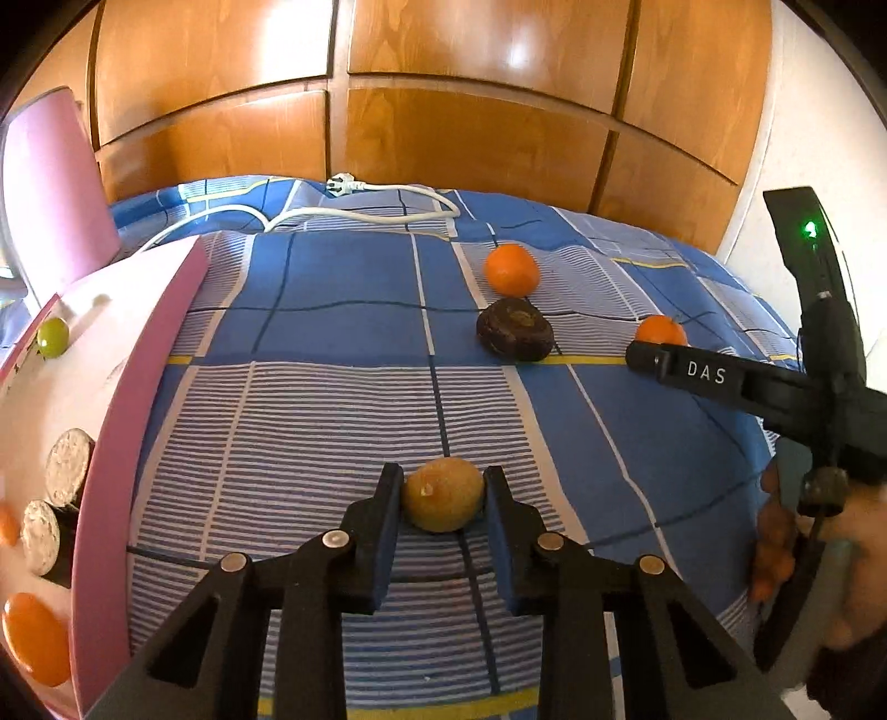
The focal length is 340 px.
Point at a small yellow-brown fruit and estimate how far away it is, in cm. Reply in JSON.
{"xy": [442, 494], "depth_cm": 10.1}
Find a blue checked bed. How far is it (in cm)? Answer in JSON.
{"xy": [332, 399], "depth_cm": 14.4}
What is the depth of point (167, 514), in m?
0.091
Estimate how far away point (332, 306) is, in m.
0.191
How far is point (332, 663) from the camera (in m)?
0.042
